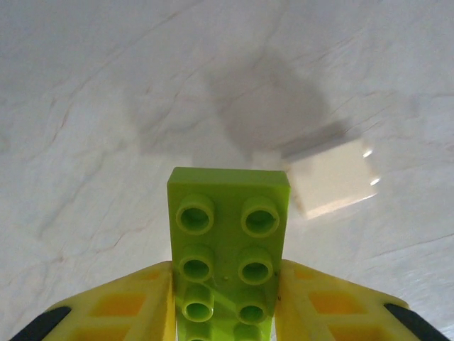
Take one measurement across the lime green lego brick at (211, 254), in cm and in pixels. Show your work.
Real size: about 3.0 cm
Opposite edges: (172, 254), (281, 254)
Size in pixels = 281 - 172 = 109 px
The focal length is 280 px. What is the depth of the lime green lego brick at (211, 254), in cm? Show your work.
Depth = focal length * real size / size in pixels = 280 * 3.0 / 109 = 7.7 cm
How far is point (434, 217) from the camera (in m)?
0.161
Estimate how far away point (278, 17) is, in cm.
13.9
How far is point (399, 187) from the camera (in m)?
0.157
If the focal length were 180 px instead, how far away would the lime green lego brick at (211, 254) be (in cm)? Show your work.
Depth = focal length * real size / size in pixels = 180 * 3.0 / 109 = 5.0 cm
